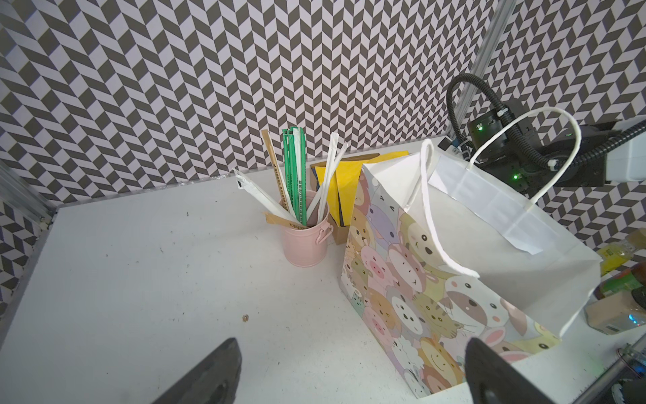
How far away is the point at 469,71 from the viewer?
0.750 metres

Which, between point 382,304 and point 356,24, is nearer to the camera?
point 382,304

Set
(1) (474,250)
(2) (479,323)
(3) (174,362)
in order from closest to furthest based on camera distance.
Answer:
(2) (479,323) < (1) (474,250) < (3) (174,362)

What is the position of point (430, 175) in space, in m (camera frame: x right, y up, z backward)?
(0.116, 0.060, -0.314)

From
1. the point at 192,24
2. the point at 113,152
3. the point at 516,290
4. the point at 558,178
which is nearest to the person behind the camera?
the point at 558,178

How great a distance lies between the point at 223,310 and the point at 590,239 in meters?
0.932

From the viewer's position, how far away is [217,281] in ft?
1.395

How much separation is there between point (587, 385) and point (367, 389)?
0.377 m

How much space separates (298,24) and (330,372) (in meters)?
0.629

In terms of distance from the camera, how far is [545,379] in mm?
379

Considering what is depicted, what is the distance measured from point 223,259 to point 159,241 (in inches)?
5.56

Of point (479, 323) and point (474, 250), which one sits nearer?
point (479, 323)

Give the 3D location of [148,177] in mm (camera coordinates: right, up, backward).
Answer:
(-489, 100, -550)

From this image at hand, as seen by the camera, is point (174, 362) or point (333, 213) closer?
point (174, 362)

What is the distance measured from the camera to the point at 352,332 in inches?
15.49

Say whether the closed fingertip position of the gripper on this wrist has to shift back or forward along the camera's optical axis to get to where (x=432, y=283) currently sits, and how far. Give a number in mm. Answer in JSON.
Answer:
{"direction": "forward", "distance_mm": 119}

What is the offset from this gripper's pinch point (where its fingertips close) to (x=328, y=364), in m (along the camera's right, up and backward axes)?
(-0.030, -0.164, -0.265)

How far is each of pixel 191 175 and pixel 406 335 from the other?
619 mm

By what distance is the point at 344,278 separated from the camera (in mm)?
404

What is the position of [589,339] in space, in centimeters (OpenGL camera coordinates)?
(46.8, -21.3, -43.2)

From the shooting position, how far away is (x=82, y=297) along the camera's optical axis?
15.25 inches

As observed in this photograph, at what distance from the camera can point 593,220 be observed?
24.00 inches

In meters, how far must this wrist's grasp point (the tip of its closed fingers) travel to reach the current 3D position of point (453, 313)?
0.154

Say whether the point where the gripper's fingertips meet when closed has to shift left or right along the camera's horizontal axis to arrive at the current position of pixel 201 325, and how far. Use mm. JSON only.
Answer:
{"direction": "left", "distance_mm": 245}

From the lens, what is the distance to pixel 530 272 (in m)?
0.258

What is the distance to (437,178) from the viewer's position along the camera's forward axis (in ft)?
1.016

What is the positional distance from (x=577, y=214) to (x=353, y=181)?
642mm
